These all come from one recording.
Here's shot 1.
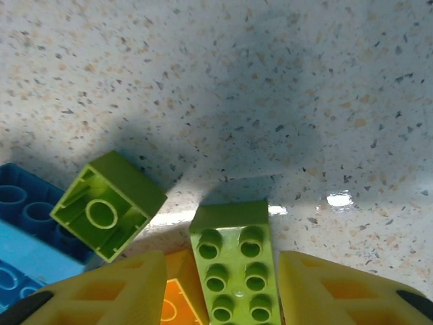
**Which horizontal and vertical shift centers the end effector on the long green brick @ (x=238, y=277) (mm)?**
Needs 7 mm right and 17 mm down to point at the long green brick @ (x=238, y=277).

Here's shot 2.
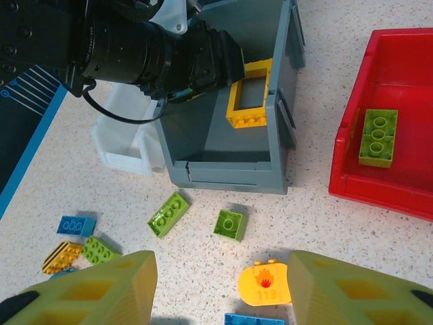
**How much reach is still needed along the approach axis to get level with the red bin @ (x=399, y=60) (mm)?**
250 mm.

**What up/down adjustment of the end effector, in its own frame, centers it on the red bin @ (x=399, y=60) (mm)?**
Around 47 mm up, I think.

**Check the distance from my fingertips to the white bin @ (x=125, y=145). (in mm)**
Close to 435 mm.

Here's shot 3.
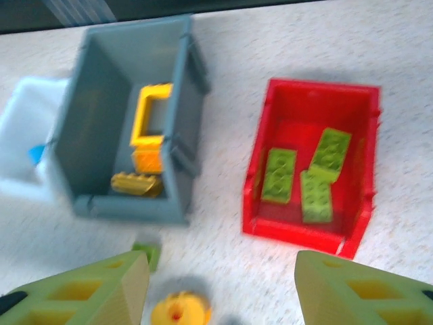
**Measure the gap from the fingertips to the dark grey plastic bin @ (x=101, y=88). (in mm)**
The dark grey plastic bin @ (x=101, y=88) is 358 mm away.

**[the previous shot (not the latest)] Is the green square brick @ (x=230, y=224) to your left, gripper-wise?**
no

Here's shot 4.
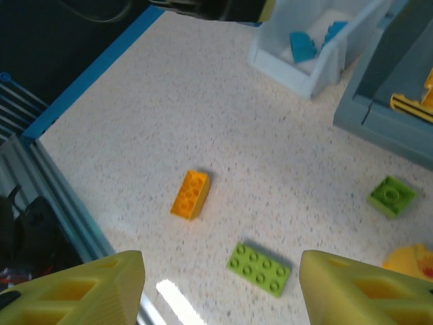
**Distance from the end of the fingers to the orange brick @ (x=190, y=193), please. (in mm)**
About 262 mm from the orange brick @ (x=190, y=193).

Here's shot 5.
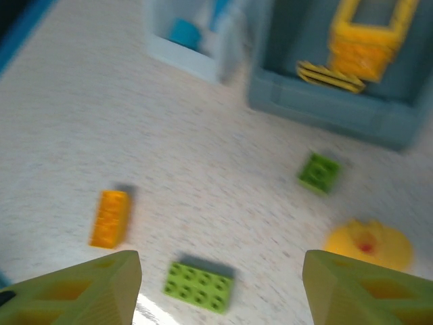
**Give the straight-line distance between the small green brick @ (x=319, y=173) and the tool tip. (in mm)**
187 mm.

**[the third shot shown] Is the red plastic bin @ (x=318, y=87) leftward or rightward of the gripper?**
Right, I think.

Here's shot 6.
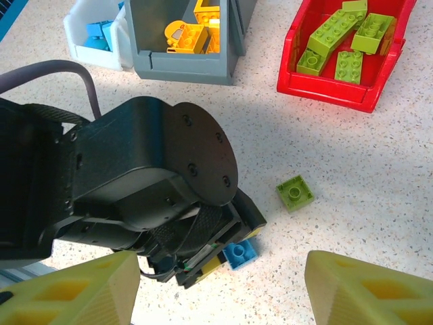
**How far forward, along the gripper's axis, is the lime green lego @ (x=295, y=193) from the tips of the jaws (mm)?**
Something like 194 mm.

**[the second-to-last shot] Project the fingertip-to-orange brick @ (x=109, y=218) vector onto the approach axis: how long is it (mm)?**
170 mm in the pointing direction.

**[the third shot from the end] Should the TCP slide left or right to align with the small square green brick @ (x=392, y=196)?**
From what I can see, right.

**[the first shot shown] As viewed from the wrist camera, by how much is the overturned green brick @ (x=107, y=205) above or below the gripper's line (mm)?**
Estimate: 9 mm up.

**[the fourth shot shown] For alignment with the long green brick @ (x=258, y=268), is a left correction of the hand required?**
no

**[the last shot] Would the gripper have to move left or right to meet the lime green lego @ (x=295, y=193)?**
Going by the photo, right.

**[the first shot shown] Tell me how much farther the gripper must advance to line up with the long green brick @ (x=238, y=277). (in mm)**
It's 9 mm.

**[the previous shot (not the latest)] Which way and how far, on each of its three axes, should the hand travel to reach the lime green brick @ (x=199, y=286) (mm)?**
Approximately 18 mm left, 140 mm down and 104 mm forward.

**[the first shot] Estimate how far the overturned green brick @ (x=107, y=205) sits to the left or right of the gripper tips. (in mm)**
My estimate is 47 mm left.

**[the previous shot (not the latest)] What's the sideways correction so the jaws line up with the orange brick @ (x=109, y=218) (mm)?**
It's 123 mm left.

